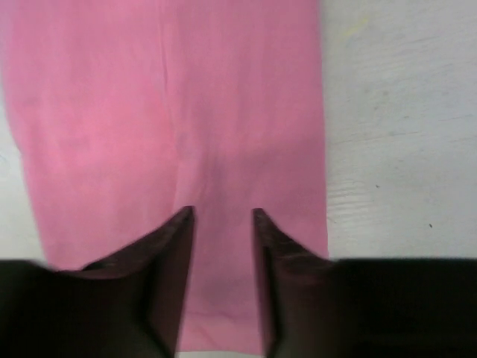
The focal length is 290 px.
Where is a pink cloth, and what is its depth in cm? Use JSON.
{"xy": [151, 107], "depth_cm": 20.2}
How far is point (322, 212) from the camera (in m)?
0.199
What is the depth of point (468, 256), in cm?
19.1
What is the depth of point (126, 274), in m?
0.073
